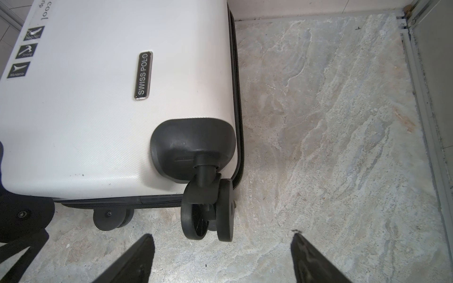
1. In a depth image where larger numbers mean farther from the camera, which would have the smaller value, the black caster wheel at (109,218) or the black corner cap at (183,139)?
[a] the black caster wheel
[b] the black corner cap
b
2. Would a stick that only spans the distance from the camera to the black caster wheel be long enough to touch the black corner cap at (183,139) from the camera?
[a] no
[b] yes
b
3. Using column numbers that increase to the right, is the column of the black caster wheel the bigger number compared with the black corner cap at (183,139)?
[a] no
[b] yes
a
4. If the black corner cap at (183,139) and the black caster wheel swapped places, which way would the black caster wheel have to move across the image, right or left?
[a] left
[b] right
b
5. In a top-to-bottom list of what's in the photo, would the black caster wheel be placed ahead of the black corner cap at (183,139)?
[a] no
[b] yes
a
